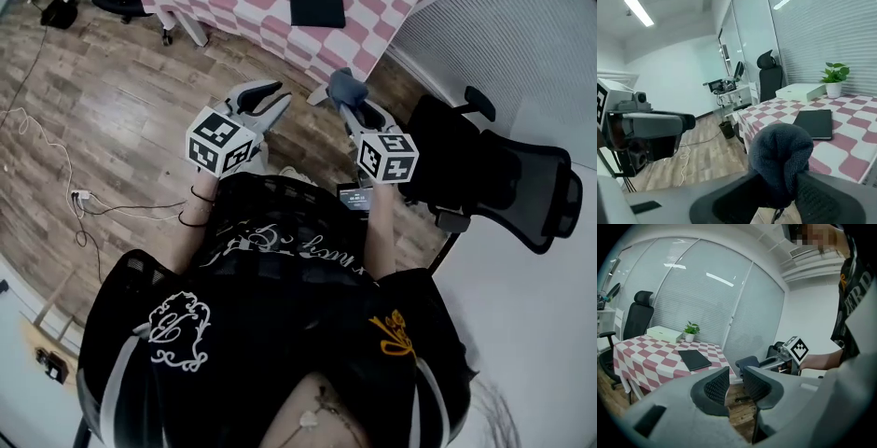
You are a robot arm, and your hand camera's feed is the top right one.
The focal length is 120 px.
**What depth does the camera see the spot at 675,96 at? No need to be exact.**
Around 3.9 m.

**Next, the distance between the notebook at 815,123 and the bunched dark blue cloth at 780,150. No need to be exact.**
Around 0.4 m.

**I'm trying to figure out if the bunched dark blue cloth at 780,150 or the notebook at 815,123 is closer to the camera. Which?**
The bunched dark blue cloth.

